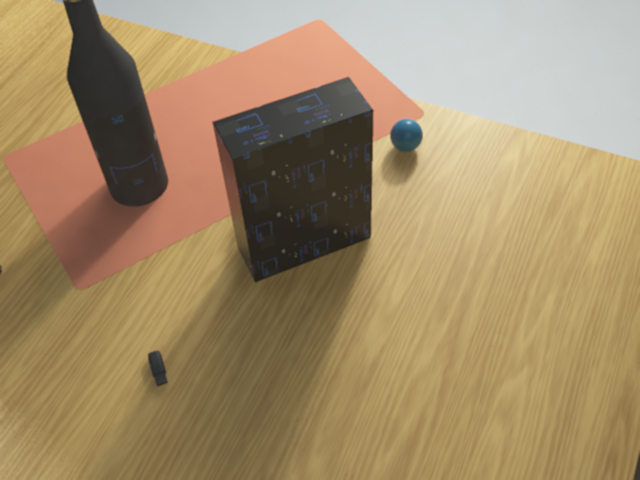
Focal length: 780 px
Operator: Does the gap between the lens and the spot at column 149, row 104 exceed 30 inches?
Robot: yes
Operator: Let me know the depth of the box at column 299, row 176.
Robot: 31.2 inches
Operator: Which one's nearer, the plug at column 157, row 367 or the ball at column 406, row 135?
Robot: the plug
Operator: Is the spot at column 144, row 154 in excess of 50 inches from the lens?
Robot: no
